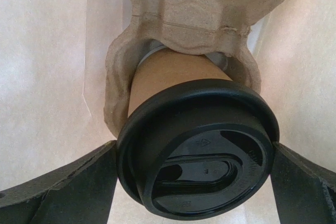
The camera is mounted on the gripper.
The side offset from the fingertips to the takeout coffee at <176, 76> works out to 10 millimetres to the left.
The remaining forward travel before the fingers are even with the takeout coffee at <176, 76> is 25 millimetres.
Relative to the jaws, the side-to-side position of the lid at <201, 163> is 3 millimetres to the right.
